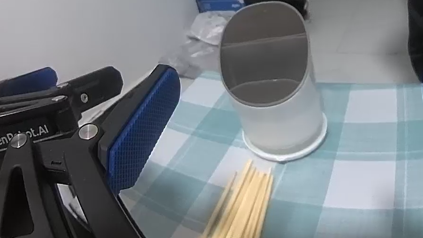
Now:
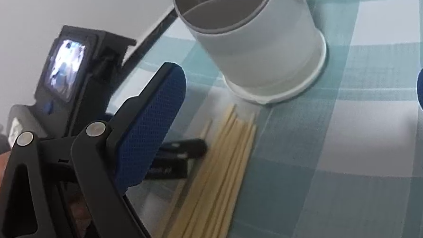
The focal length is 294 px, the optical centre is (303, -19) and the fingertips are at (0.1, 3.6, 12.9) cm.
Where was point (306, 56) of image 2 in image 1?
[314, 128]
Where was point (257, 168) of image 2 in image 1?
[276, 207]
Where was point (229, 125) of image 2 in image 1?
[250, 175]
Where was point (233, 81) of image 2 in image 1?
[254, 143]
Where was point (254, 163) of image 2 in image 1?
[273, 204]
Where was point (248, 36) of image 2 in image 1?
[278, 111]
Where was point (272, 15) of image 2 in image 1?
[299, 98]
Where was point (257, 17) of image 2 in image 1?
[290, 99]
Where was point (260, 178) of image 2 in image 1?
[279, 215]
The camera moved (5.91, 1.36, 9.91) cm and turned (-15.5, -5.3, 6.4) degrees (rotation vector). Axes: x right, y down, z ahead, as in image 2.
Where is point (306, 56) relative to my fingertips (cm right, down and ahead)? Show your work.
In image 1: (314, 128)
Lens distortion: too large to triangulate
Depth ≈ 26.5 cm
Right of the camera ≈ 0.2 cm
Down from the camera ≈ 6.9 cm
Offset = (right, down, depth) - fingertips = (0.2, 6.9, 26.5) - (0.1, 3.6, 12.9) = (0.1, 3.3, 13.6) cm
Is that point where the fingertips would close? no
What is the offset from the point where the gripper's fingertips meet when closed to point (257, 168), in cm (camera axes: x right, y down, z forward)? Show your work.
In image 1: (276, 207)
Lens distortion: too large to triangulate
Depth ≈ 20.9 cm
Right of the camera ≈ -3.9 cm
Down from the camera ≈ 15.7 cm
Offset = (right, down, depth) - fingertips = (-3.9, 15.7, 20.9) - (0.1, 3.6, 12.9) = (-4.0, 12.1, 8.0) cm
Is that point where the fingertips would close? no
